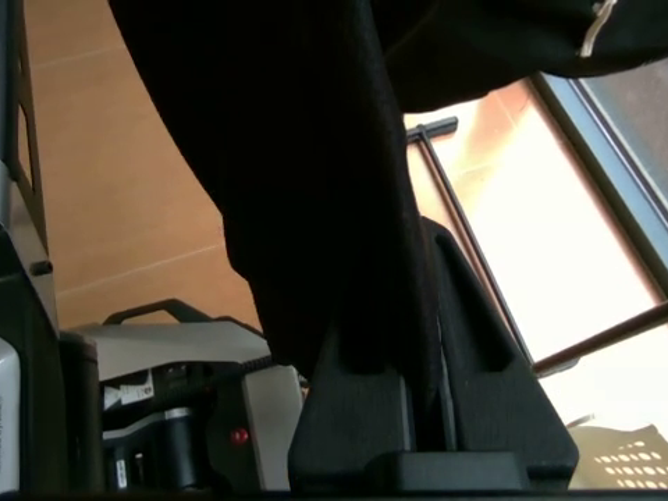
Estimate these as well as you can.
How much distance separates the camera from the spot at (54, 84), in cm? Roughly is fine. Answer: Looks like 144 cm.
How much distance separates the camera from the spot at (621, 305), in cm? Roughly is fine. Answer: Looks like 106 cm.
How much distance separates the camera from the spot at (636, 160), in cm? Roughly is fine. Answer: Looks like 114 cm.
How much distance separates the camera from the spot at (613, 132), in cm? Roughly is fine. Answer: Looks like 118 cm.
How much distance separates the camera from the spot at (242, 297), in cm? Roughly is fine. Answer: Looks like 115 cm.
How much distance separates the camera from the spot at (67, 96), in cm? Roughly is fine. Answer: Looks like 142 cm.
